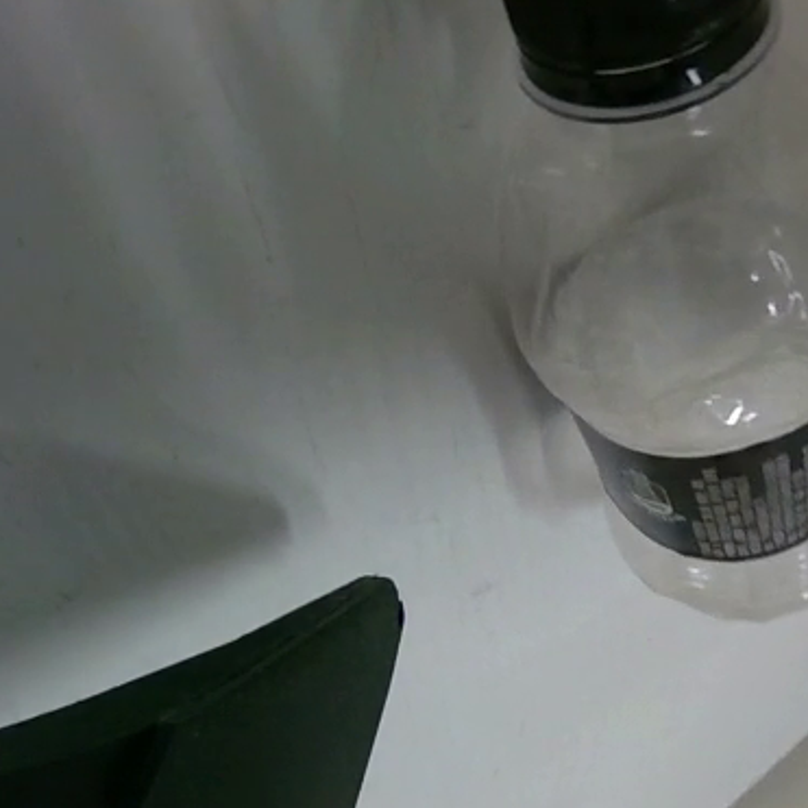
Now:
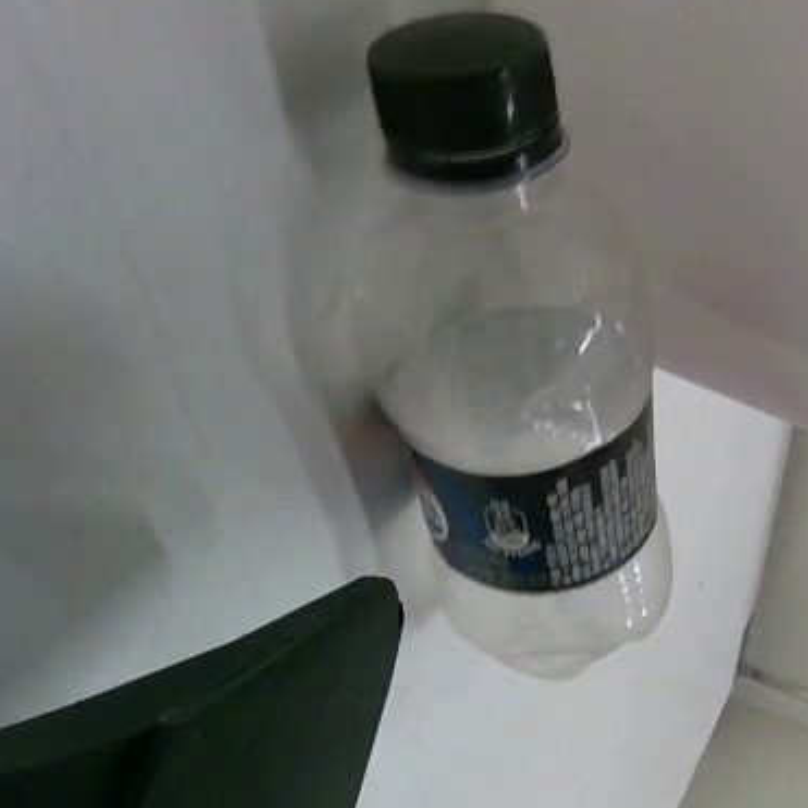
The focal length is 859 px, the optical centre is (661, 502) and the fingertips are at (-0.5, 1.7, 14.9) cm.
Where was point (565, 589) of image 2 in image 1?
[716, 560]
